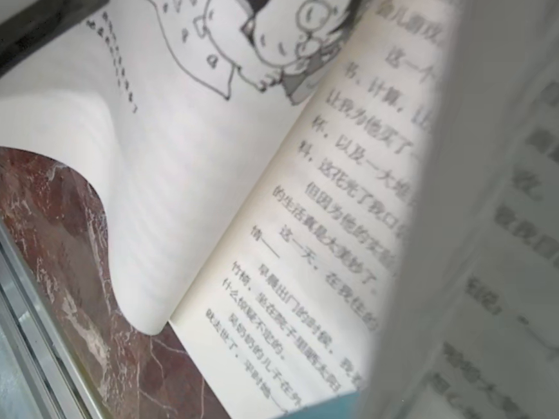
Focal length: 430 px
Query: Would you say pixel column 149, row 295 lies more than 7.2 centimetres from where the camera is?
Result: yes
Query: Distance of pixel column 324, row 106 from the lens? No need to be exact.
Result: roughly 13 centimetres
Query: What is the distance between the camera and pixel column 9, row 105? No need to be exact.
Result: roughly 14 centimetres
Query: How long would a straight line from pixel column 9, row 105 to pixel column 261, row 34 be? No need to be exact.
Result: roughly 10 centimetres
Query: Pixel column 261, row 34 and pixel column 461, row 270: which is further from the camera?
Result: pixel column 461, row 270
